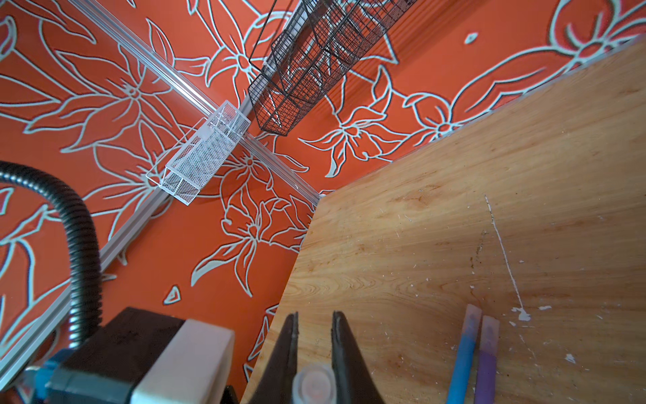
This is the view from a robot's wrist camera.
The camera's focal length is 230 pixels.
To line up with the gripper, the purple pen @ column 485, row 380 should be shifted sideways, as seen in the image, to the left.
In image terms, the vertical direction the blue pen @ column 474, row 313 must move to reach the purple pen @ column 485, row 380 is down.
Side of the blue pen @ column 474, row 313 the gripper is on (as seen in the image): left
